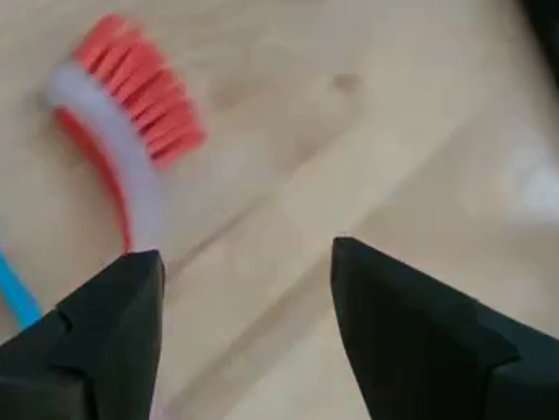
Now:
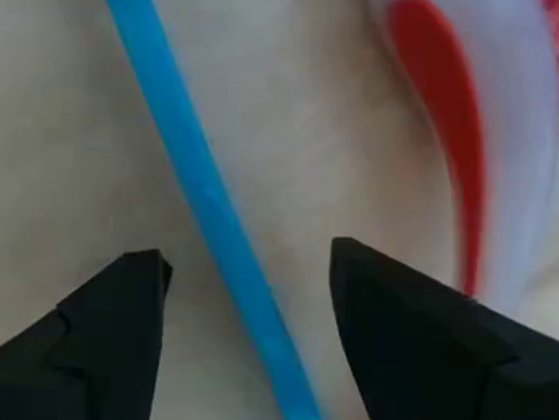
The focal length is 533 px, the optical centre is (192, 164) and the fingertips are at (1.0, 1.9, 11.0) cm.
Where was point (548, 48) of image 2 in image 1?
[131, 127]
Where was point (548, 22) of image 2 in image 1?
[128, 114]
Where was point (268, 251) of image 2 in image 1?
[18, 258]
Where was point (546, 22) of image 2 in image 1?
[127, 115]
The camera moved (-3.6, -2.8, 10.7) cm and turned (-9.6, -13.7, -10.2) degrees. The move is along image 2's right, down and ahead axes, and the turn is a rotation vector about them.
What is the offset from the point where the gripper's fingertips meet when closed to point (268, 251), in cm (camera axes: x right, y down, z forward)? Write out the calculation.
Match in image 1: (18, 258)
Lens distortion: small
Without the rotation = (18, 258) rotated by (9.6, 13.7, 10.2) degrees = (147, 146)
Disparity in x = 147 - 268 = -121 px
Pixels from centre = 147 - 192 = -45 px
Depth = (focal length · move right - pixels from centre · move ahead) / disparity = (533 · (-3.6) - (-45) · 10.7) / (-121) = (-1918.8 - (-481.5)) / (-121) = -1437.3 / (-121) = 11.9 cm
Right of the camera = (x - centre x) · depth / focal length = (268 - 192) · 11.9 / 533 = 1.7 cm
Down from the camera = (y - centre y) · depth / focal length = (251 - 164) · 11.9 / 533 = 1.9 cm
From the fingertips = (right, down, depth) - fingertips = (1.7, 1.9, 11.9) - (1.0, 1.9, 11.0) = (0.7, 0.0, 0.9) cm
If I closed now, would that point be between the fingertips? maybe
